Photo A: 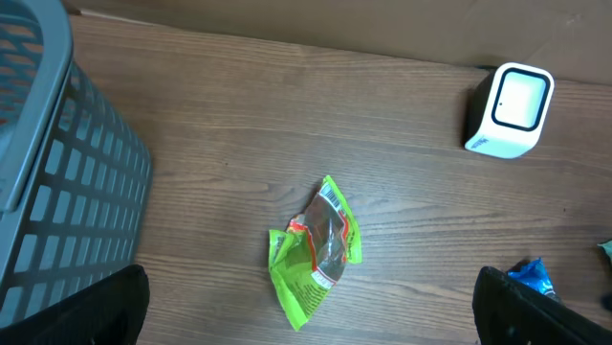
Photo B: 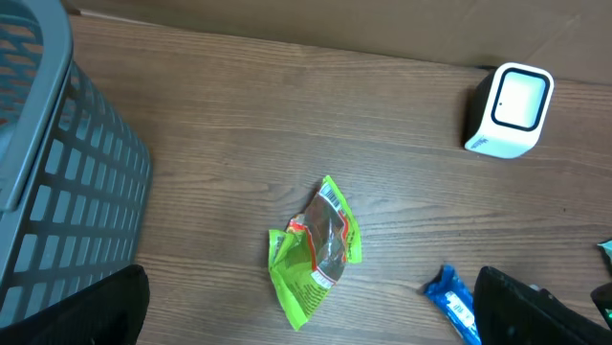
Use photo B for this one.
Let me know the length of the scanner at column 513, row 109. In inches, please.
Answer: roughly 5.6 inches
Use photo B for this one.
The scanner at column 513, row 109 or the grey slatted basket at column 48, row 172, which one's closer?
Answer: the grey slatted basket
